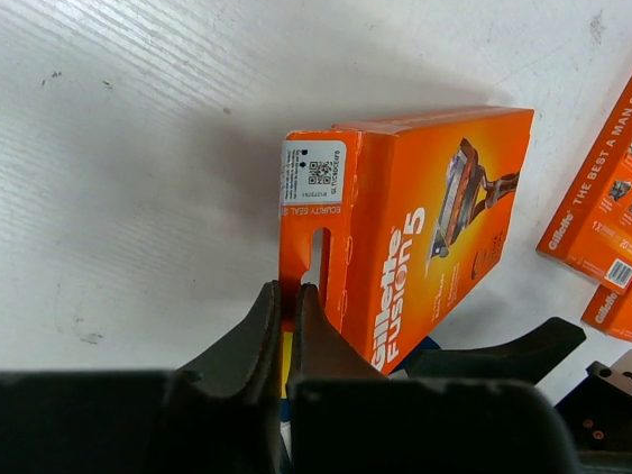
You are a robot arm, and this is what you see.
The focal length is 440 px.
> I want to know how far point 593,145 is from the camera. Give it in metres.
0.325
> Determine whether point 487,156 or point 575,78 is closer to the camera.
point 487,156
> Depth estimate for point 456,16, please. Give it in metres.
0.243
> camera distance: point 610,389 less than point 30,336? True or false?
False
